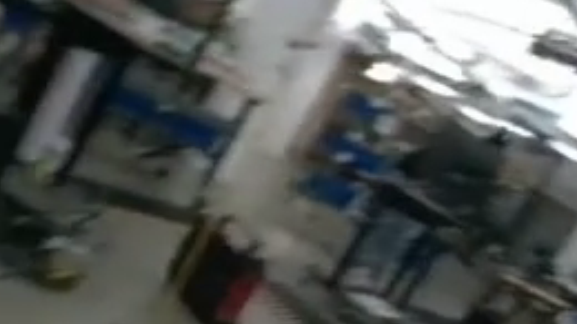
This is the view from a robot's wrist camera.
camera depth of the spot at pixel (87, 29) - 3.16 meters
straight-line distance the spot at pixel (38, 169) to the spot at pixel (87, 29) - 0.81 meters
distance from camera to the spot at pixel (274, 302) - 4.10 meters
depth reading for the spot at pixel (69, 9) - 3.08 meters
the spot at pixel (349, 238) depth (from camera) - 5.08 meters
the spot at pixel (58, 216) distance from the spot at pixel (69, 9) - 0.87 meters
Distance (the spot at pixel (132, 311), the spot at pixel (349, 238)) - 2.39 meters
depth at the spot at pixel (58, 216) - 3.20 meters
